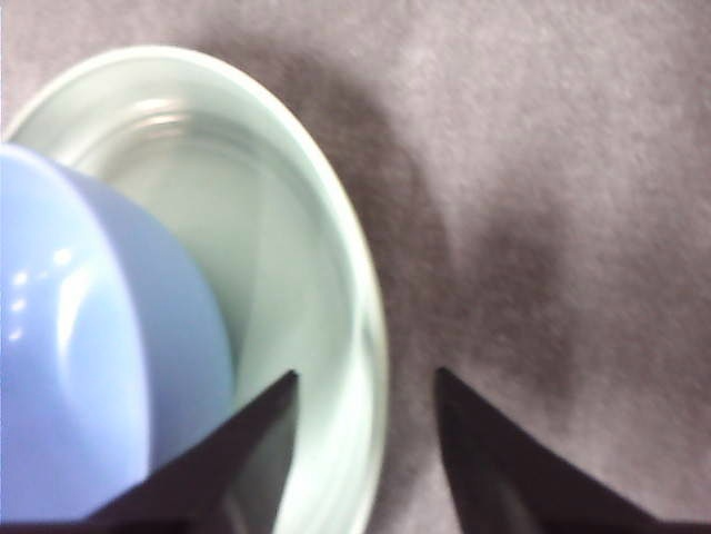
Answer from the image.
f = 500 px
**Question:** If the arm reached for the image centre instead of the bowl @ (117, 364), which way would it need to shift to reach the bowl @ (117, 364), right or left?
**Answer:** Left

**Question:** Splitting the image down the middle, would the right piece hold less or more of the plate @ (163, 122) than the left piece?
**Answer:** Less

